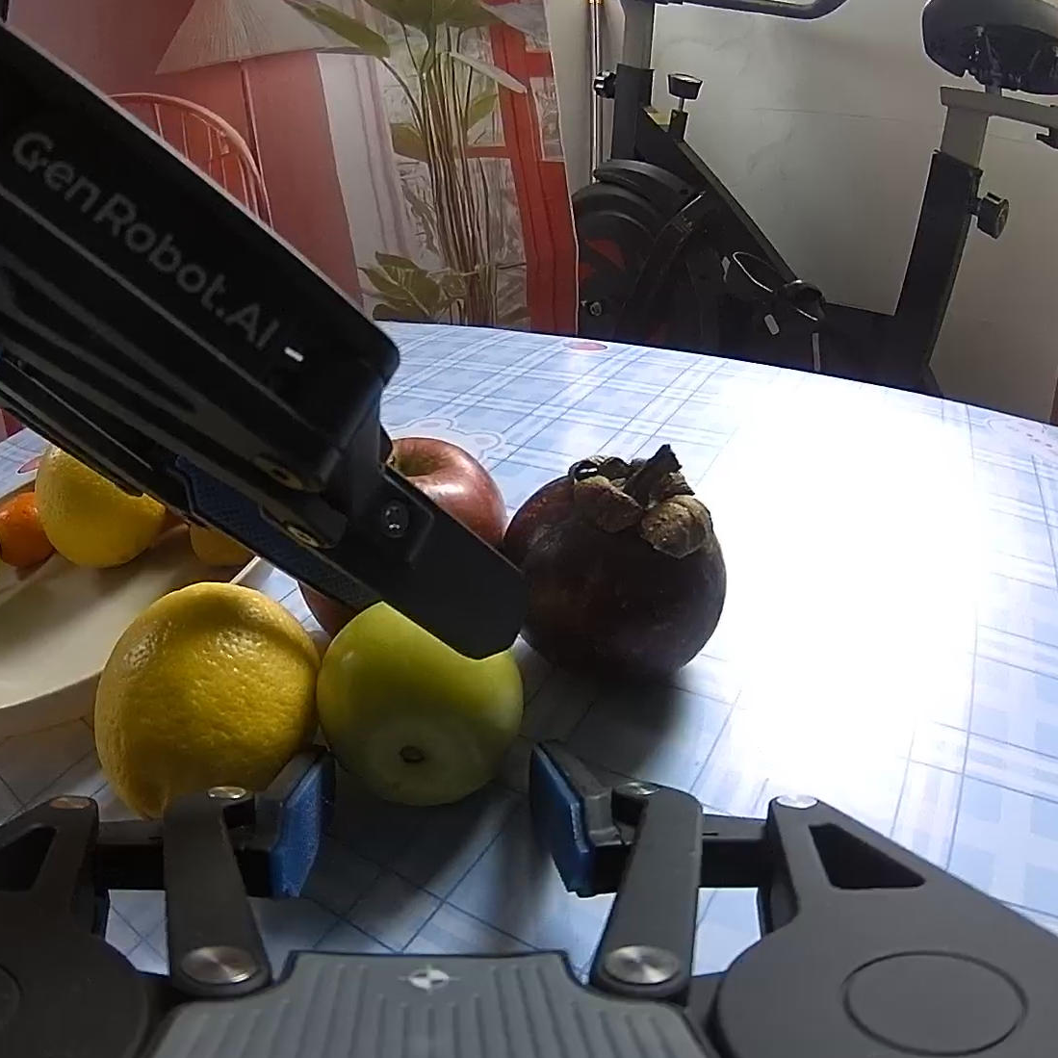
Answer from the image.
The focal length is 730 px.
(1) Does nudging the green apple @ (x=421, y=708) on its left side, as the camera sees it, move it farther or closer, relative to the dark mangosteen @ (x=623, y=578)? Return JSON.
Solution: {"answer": "closer"}
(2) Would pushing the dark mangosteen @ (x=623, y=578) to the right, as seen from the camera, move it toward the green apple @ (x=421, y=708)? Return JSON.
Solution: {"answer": "no"}
